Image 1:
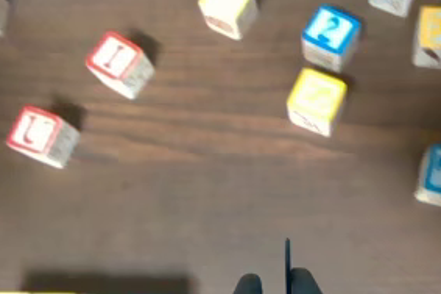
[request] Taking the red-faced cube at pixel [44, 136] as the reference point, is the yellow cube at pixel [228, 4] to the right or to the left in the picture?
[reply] right
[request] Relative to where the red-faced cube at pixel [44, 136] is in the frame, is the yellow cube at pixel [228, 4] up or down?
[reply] up
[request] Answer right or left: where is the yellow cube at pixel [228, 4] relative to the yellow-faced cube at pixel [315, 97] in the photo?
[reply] left
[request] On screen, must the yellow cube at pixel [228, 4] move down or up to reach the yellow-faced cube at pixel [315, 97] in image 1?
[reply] down
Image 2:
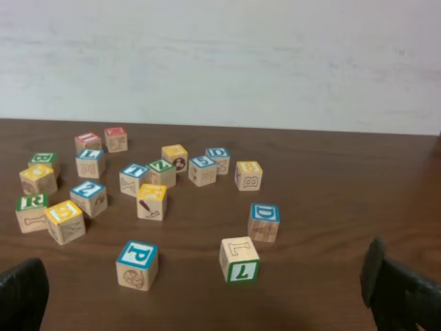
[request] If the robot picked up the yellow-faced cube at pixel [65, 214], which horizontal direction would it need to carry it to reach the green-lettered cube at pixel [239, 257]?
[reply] right
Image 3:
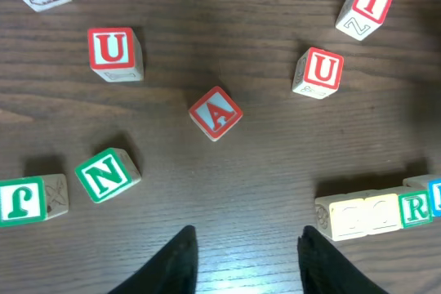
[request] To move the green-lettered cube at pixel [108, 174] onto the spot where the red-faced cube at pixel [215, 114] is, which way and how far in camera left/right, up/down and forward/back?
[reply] right 0.073 metres, then up 0.043 metres, then forward 0.013 metres
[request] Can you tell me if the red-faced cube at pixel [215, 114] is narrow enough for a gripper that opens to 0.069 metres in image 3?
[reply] yes
